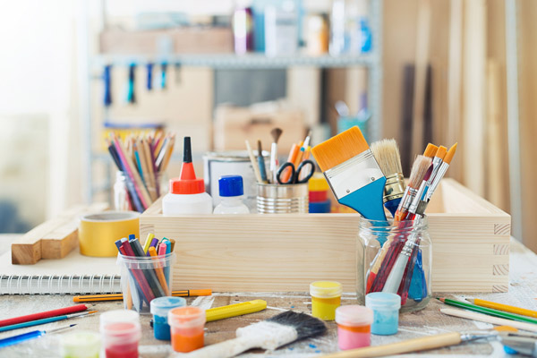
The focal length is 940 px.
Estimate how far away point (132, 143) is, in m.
1.265
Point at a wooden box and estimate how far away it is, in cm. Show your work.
Location: (330, 246)
Edge pixels: (142, 235), (507, 243)
Size in the image = sqrt((507 - 142)^2 + (243 - 235)^2) = 365 px
Actual size: about 42.0 cm
Depth = focal length * actual size / size in the image = 940 * 42.0 / 365 = 108.2 cm
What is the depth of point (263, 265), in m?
1.092
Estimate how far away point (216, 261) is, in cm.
109.0
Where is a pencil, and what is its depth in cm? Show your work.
Location: (121, 296)
Edge pixels: (72, 298), (210, 293)
Size in the image = sqrt((210 - 72)^2 + (298 - 293)^2) = 138 px
Actual size: about 15.7 cm
Depth = focal length * actual size / size in the image = 940 * 15.7 / 138 = 106.9 cm
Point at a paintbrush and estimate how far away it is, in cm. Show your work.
Location: (353, 173)
Edge pixels: (333, 137), (379, 220)
Size in the image = sqrt((379 - 333)^2 + (220 - 137)^2) = 95 px
Actual size: about 10.2 cm
Depth = focal length * actual size / size in the image = 940 * 10.2 / 95 = 100.9 cm
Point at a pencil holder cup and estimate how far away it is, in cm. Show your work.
Location: (395, 260)
Edge pixels: (378, 221), (415, 310)
Size in the image = sqrt((415 - 378)^2 + (310 - 221)^2) = 96 px
Actual size: about 10.3 cm
Depth = focal length * actual size / size in the image = 940 * 10.3 / 96 = 100.9 cm
